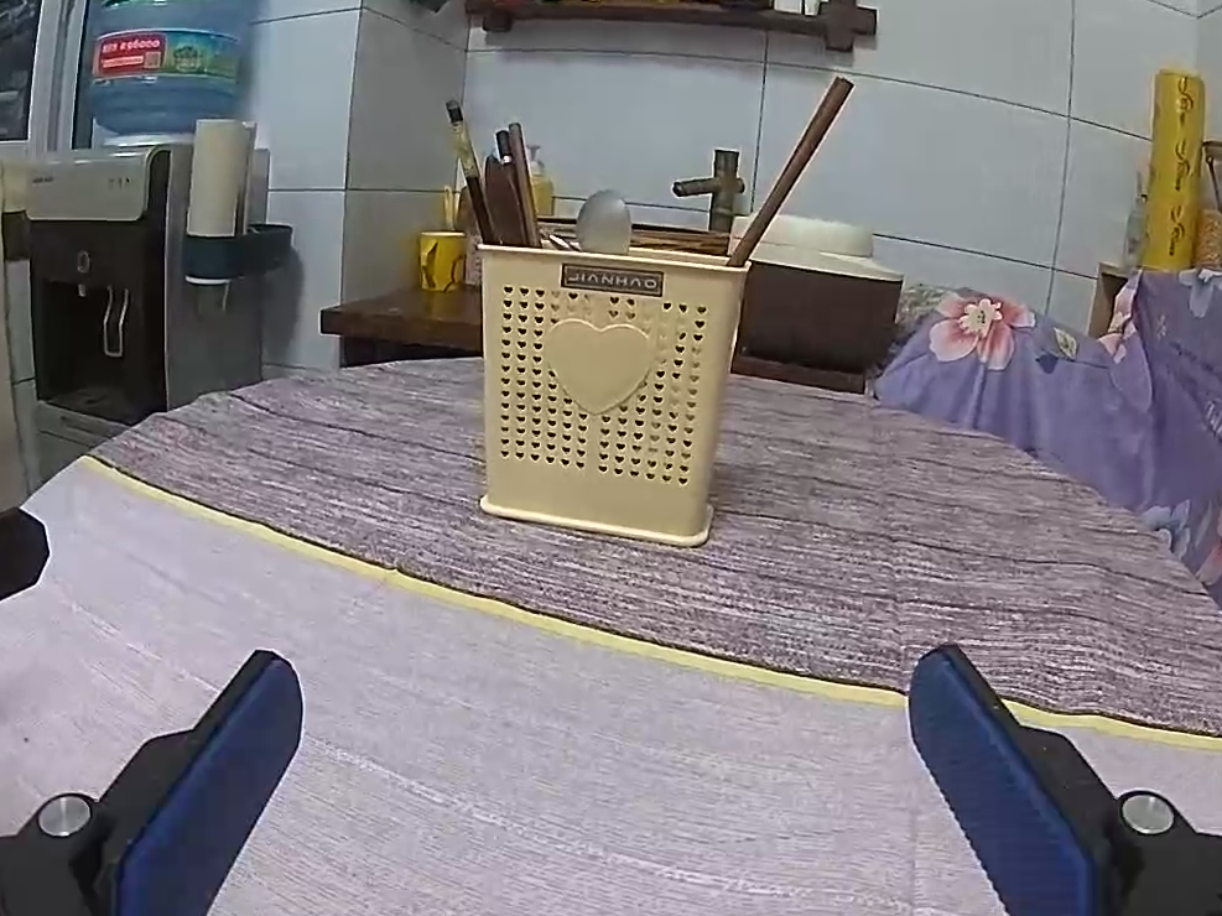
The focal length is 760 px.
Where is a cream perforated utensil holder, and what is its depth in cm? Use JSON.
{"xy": [606, 350], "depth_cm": 39.8}
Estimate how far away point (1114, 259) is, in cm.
120.4
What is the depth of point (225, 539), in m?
0.377
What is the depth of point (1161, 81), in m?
0.926
